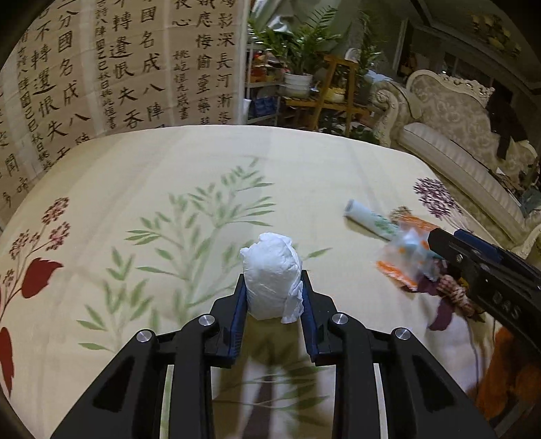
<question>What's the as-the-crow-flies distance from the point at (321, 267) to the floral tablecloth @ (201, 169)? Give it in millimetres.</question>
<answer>That's roughly 175 millimetres.</answer>
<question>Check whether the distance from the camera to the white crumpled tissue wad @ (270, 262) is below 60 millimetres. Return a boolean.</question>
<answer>False</answer>
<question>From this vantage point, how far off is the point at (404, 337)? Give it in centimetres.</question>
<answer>Somewhere near 5.9 centimetres.</answer>
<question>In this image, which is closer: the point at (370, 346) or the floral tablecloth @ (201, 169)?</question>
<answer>The point at (370, 346) is nearer the lens.</answer>
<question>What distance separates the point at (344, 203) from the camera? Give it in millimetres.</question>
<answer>The camera is 214 millimetres from the point at (344, 203).</answer>
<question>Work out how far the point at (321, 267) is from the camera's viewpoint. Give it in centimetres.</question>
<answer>Its depth is about 15.8 centimetres.</answer>
